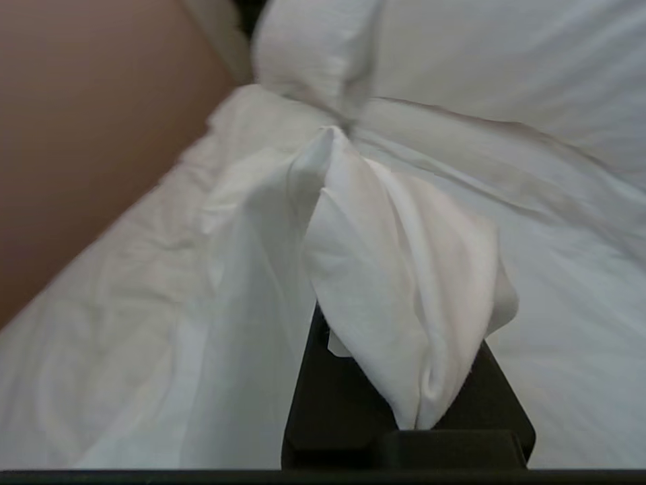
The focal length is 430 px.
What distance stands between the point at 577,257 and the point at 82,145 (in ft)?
7.145

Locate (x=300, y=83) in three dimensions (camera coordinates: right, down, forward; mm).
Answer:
(-62, -439, 1217)

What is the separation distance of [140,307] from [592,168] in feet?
3.710

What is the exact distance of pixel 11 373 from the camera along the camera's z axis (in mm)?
1432

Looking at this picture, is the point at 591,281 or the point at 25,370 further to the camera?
the point at 25,370

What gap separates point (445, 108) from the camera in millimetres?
812

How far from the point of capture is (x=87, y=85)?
6.610 feet

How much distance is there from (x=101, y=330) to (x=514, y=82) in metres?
1.222

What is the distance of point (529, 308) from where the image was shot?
0.545m

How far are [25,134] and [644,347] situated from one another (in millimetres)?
2334

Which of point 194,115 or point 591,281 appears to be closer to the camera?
point 591,281

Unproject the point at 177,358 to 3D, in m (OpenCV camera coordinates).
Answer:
(-0.310, 0.249, 0.951)

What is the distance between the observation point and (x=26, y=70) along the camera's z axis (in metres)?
1.902

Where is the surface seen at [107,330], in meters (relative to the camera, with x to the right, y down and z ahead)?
(-0.603, 0.247, 1.256)

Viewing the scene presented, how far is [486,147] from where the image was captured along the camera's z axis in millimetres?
710

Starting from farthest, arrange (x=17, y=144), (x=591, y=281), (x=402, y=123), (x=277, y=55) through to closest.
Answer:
(x=17, y=144) > (x=277, y=55) > (x=402, y=123) > (x=591, y=281)

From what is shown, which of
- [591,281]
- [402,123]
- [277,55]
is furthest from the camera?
[277,55]

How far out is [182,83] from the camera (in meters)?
2.179

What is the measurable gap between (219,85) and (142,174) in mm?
597

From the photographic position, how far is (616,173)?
490 millimetres

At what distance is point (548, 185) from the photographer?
23.08 inches

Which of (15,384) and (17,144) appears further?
(17,144)

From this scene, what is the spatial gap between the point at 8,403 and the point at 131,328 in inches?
18.75
